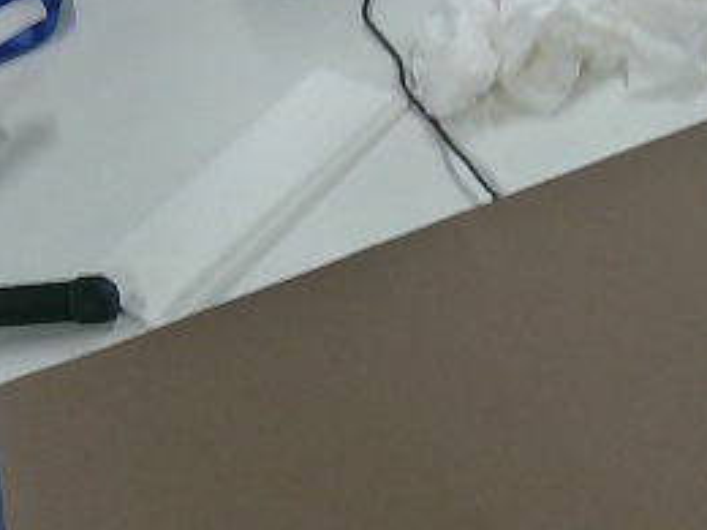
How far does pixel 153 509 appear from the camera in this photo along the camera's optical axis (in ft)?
1.446

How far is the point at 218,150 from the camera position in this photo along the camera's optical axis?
69.2 centimetres

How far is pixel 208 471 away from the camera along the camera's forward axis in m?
0.446

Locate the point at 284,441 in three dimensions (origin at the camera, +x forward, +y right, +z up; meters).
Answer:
(0.446, -0.024, -0.062)

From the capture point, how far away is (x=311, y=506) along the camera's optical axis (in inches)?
16.75

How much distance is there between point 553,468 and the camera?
0.411m

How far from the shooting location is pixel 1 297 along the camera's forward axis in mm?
594

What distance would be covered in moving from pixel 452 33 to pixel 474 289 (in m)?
0.265

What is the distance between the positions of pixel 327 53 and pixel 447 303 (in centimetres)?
29.6

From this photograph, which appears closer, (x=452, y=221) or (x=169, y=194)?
(x=452, y=221)

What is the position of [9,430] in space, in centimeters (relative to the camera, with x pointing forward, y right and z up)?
(48.1, -12.7, -6.2)

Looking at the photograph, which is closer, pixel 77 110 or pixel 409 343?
pixel 409 343

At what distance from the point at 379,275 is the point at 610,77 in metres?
0.223

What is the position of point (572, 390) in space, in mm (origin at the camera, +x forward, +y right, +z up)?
(430, 75, -43)

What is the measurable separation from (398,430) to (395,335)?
4.2 cm

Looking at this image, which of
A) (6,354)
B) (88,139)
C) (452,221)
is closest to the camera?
(452,221)

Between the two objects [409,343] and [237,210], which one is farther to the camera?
[237,210]

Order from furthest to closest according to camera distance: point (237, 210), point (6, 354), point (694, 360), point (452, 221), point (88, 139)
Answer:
point (88, 139) → point (237, 210) → point (6, 354) → point (452, 221) → point (694, 360)

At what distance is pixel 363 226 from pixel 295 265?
38 millimetres

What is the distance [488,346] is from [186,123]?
12.58 inches

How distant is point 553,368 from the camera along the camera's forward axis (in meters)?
0.438

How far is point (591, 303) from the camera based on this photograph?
1.484 ft

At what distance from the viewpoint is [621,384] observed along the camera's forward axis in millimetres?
426
